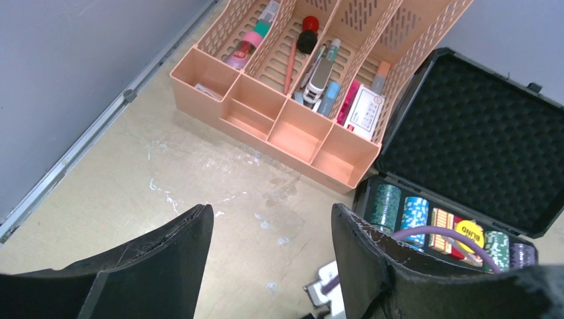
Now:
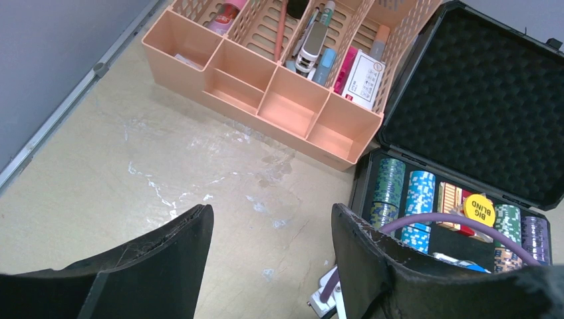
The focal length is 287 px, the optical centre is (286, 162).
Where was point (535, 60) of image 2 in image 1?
[518, 100]
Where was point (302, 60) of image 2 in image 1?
[309, 92]
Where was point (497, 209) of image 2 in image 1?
[486, 235]
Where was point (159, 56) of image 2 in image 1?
[183, 87]
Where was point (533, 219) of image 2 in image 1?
[521, 246]
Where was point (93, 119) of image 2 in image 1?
[121, 139]
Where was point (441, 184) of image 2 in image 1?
[434, 210]
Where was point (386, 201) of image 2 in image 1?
[382, 223]
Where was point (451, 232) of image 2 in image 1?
[442, 255]
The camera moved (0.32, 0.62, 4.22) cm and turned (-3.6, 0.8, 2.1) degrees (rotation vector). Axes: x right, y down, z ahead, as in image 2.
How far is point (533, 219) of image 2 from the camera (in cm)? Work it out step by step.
In image 1: (521, 246)
Lens distortion: small
With the camera's turn undone = (521, 246) rotated by (3.6, -0.8, -2.1) degrees = (513, 218)
Shift in x = 513 - 533 = -20 px
Pixels from centre = 513 - 286 = 227 px
Depth = (focal length · move right - pixels from centre · move ahead) / shift = (287 · 0.32 - 227 · 4.22) / (-20) = (91.84 - 957.94) / (-20) = -866.1 / (-20) = 43.3 cm
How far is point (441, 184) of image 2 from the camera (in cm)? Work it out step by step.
In image 1: (434, 210)
Lens distortion: small
With the camera's turn undone = (434, 210) rotated by (3.6, -0.8, -2.1) degrees = (429, 186)
Shift in x = 429 - 441 = -12 px
Pixels from centre = 429 - 286 = 143 px
Depth = (focal length · move right - pixels from centre · move ahead) / shift = (287 · 0.32 - 143 · 4.22) / (-12) = (91.84 - 603.46) / (-12) = -511.62 / (-12) = 42.6 cm
